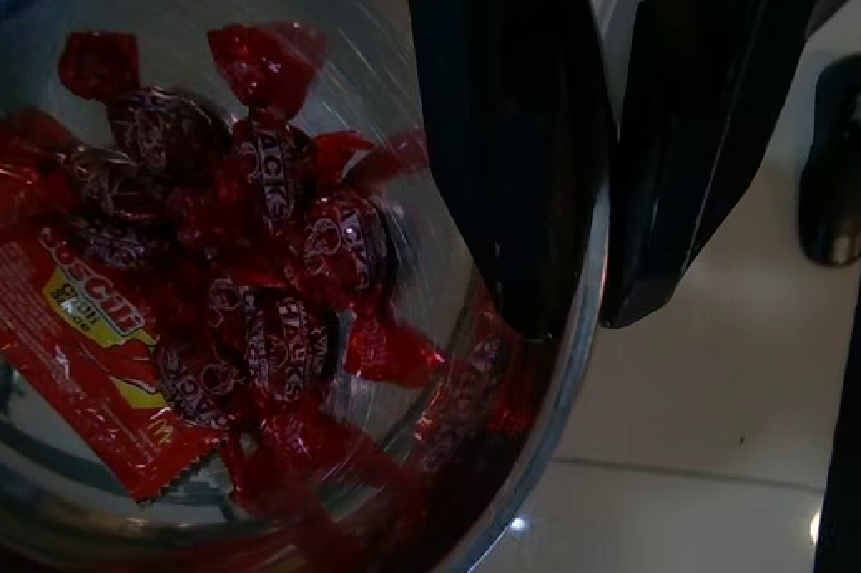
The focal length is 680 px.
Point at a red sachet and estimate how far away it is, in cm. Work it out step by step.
Position in the image: (63, 323)
Edges: (45, 397), (142, 308)
Apparent size = sqrt((142 - 45)^2 + (397 - 308)^2) = 132 px
Physical size ≈ 2.9 cm
Depth = focal length * physical size / apparent size = 680 * 2.9 / 132 = 14.9 cm
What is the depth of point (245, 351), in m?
0.165
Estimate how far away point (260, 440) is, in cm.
15.1
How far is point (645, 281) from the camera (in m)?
0.081
